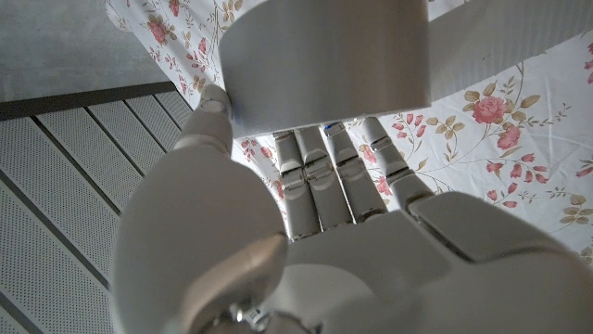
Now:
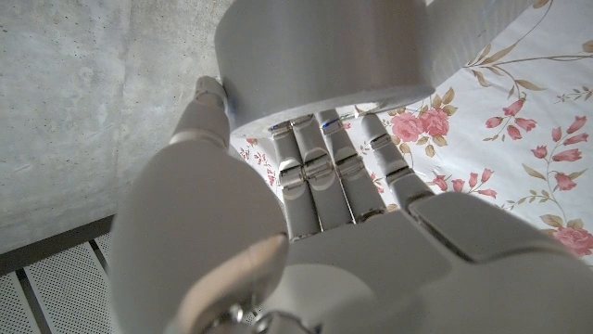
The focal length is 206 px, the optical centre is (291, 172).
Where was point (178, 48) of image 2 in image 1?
out of view
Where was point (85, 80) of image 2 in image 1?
out of view
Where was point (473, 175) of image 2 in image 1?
hidden
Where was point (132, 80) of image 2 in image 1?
out of view
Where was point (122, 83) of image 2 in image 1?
out of view
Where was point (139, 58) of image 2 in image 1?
out of view
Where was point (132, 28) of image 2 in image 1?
out of view
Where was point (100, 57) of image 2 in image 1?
out of view
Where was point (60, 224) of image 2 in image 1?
out of view
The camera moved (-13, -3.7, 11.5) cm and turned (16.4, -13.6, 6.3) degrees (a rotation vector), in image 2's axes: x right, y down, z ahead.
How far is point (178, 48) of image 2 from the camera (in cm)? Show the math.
Match in image 1: out of view, so can't triangulate
Depth ~ 72.9 cm
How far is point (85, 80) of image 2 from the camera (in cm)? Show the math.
Match in image 1: out of view, so can't triangulate
Depth ~ 60.9 cm
